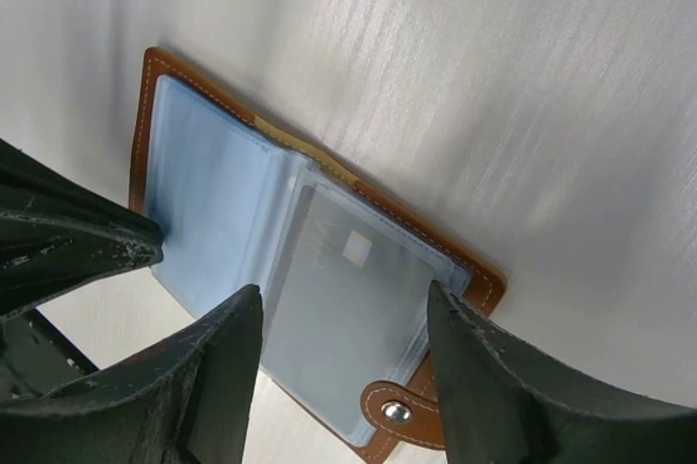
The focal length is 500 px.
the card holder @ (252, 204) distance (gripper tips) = 5.5 centimeters
